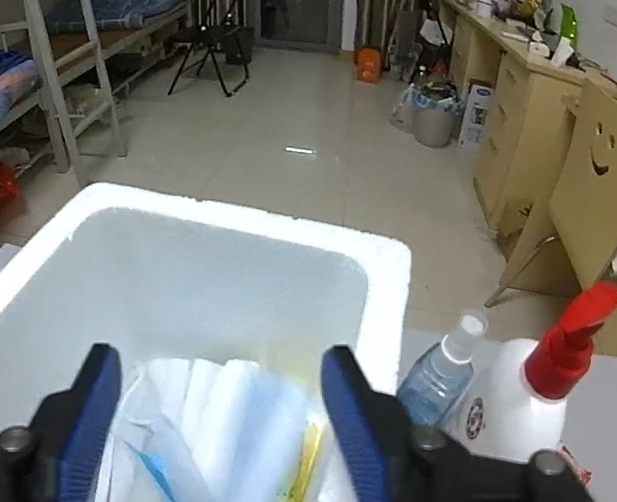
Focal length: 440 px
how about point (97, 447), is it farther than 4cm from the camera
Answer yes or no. Yes.
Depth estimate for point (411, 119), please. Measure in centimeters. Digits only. 231.2
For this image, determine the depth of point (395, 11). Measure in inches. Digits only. 115.7
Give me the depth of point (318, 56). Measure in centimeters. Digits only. 338.7
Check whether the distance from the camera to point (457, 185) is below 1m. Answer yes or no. No.
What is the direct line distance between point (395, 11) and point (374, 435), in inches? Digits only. 136.1
